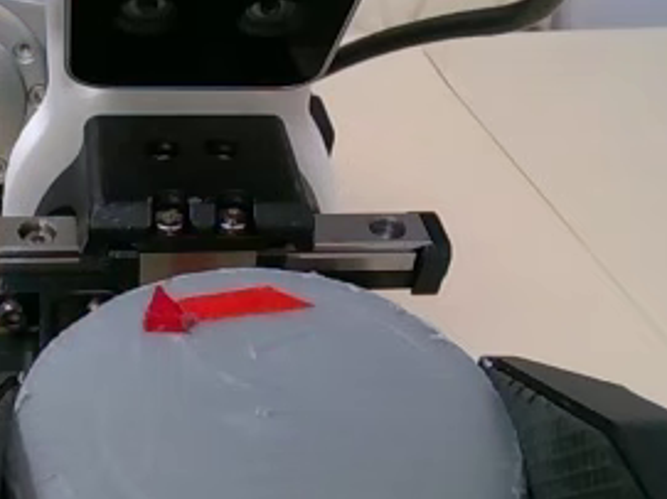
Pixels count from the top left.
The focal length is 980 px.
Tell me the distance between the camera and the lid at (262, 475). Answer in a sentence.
The distance between the lens and the lid at (262, 475) is 8.6 cm.
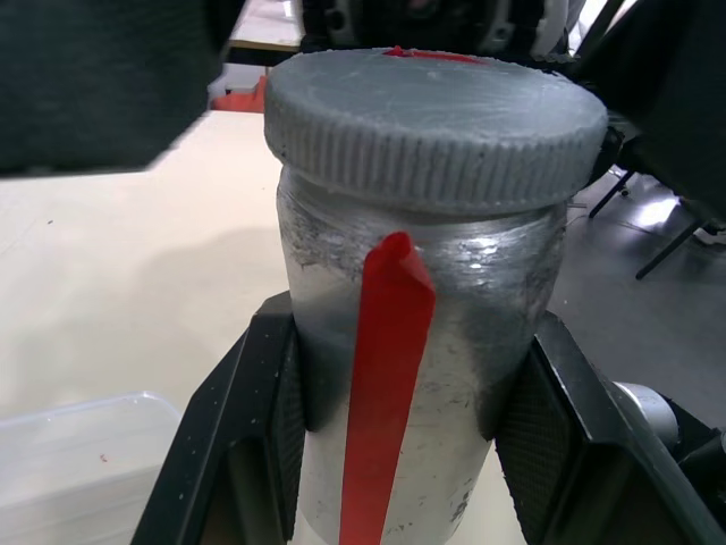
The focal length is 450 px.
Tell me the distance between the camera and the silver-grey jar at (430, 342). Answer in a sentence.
The distance between the lens and the silver-grey jar at (430, 342) is 6.1 cm.
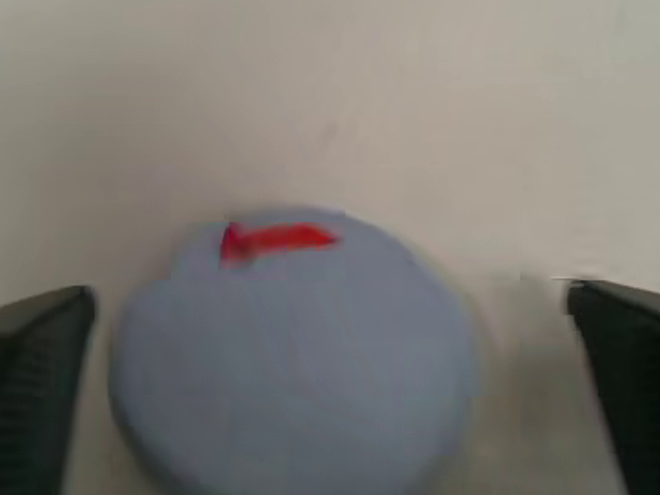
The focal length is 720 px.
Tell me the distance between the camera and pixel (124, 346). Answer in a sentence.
The distance between the lens and pixel (124, 346) is 9.4 cm.
